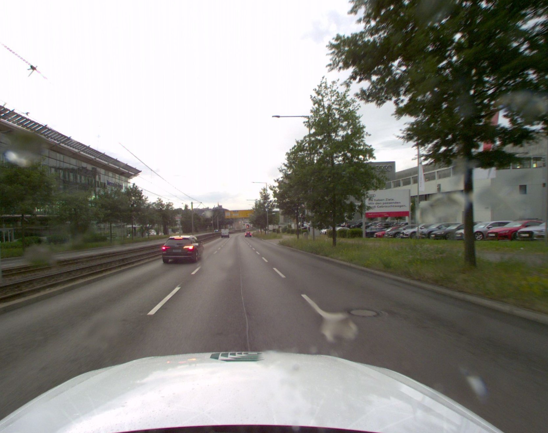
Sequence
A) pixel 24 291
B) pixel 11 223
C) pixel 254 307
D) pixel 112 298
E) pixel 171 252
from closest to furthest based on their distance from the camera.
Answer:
pixel 254 307 < pixel 112 298 < pixel 24 291 < pixel 171 252 < pixel 11 223

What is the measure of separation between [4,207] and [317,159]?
108ft

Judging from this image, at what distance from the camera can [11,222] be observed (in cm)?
4574

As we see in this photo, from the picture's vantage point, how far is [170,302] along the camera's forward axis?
680cm

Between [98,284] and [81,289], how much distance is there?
31.6 inches

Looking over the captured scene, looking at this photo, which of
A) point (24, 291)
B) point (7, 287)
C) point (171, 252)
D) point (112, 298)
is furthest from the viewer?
point (171, 252)

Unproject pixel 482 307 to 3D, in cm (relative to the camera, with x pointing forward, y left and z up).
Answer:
(665, -393, -175)

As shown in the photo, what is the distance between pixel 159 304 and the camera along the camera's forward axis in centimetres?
648

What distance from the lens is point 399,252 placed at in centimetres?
1580

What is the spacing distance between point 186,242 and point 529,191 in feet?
224

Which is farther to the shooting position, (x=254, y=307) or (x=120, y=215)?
(x=120, y=215)

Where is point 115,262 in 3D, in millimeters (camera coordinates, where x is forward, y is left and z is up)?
(17623, 9427, -2659)

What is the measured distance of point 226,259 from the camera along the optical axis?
18.3 meters

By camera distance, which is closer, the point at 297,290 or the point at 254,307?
the point at 254,307

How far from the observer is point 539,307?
5.97 m

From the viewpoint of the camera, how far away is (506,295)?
687 cm

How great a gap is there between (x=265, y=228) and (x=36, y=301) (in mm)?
65262

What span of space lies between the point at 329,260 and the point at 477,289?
31.4ft

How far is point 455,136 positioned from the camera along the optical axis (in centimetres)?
885

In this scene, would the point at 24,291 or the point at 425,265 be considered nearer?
the point at 24,291

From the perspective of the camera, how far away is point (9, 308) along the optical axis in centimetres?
570

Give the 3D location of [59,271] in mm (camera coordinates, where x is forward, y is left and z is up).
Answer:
(13047, 9628, -2410)

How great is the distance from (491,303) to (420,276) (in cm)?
289
